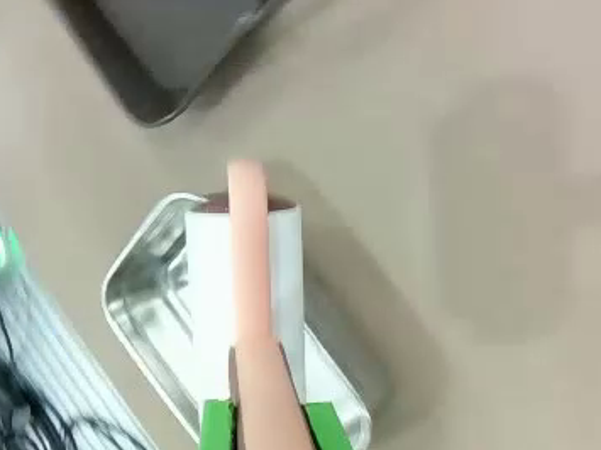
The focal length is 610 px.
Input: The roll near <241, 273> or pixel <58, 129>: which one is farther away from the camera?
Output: pixel <58, 129>
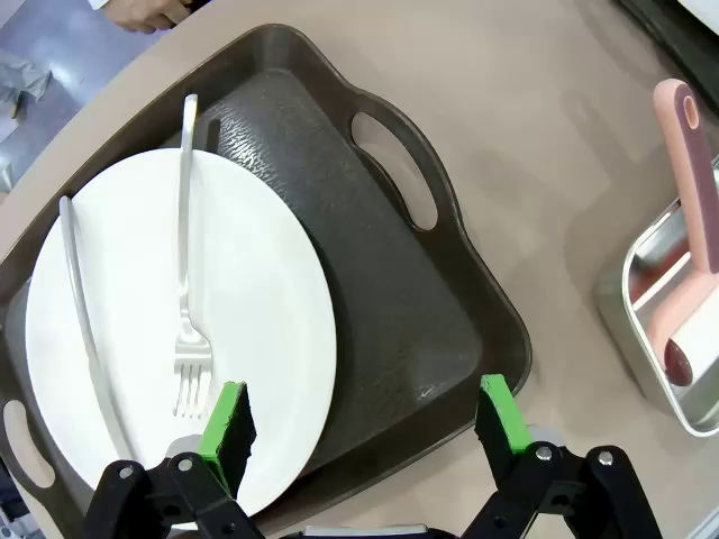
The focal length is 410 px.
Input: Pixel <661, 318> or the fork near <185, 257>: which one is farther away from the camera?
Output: the fork near <185, 257>
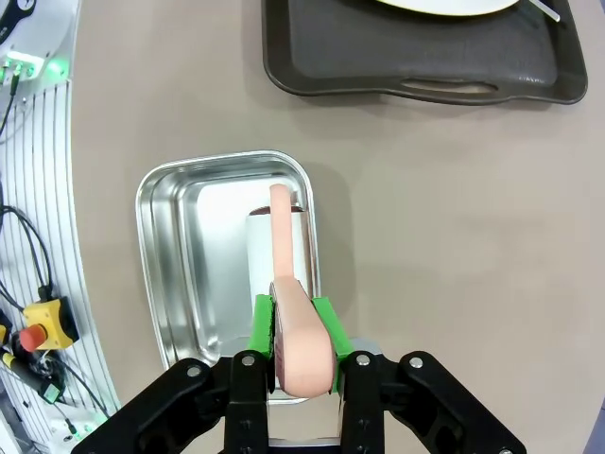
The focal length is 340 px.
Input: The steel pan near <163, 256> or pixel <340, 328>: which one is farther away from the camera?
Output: the steel pan near <163, 256>
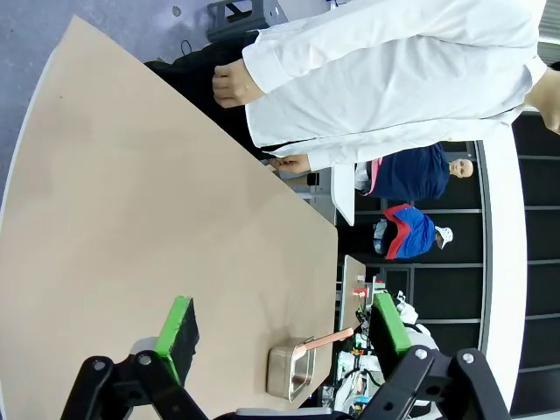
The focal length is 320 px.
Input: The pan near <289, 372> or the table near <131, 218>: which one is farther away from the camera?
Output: the pan
